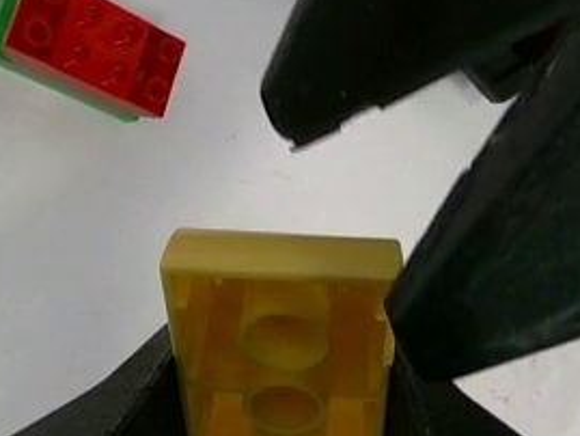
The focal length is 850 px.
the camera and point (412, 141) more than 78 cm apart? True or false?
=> False.
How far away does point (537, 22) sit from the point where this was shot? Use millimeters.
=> 141 mm.
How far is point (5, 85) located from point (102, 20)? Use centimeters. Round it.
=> 4 cm.
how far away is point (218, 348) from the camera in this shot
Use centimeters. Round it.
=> 11 cm.
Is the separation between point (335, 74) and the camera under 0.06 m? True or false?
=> False.
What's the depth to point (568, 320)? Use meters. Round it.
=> 0.09 m.
